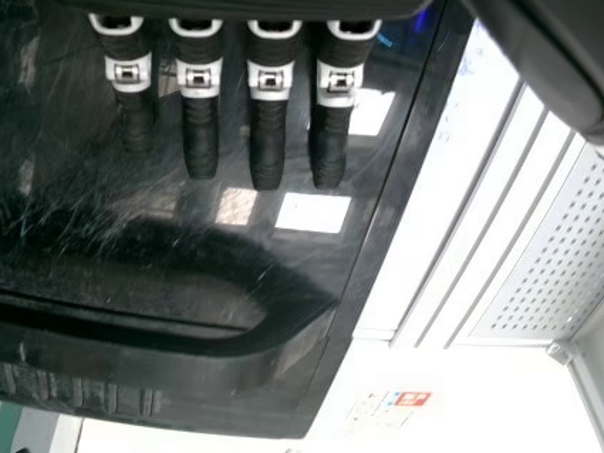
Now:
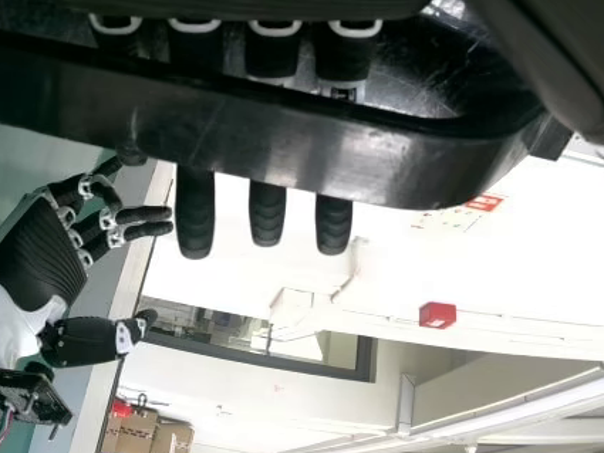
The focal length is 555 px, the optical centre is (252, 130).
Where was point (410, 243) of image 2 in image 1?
[343, 448]
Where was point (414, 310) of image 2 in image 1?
out of view
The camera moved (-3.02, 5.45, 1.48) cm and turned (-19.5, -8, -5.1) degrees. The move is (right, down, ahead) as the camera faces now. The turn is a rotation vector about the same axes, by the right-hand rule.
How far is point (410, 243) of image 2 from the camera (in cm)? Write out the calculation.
Same point in image 1: (343, 448)
Lens distortion: too large to triangulate
Depth by eye ≈ 92.8 cm
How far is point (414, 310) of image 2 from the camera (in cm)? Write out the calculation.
Same point in image 1: out of view, so can't triangulate
Depth by eye ≈ 95.3 cm
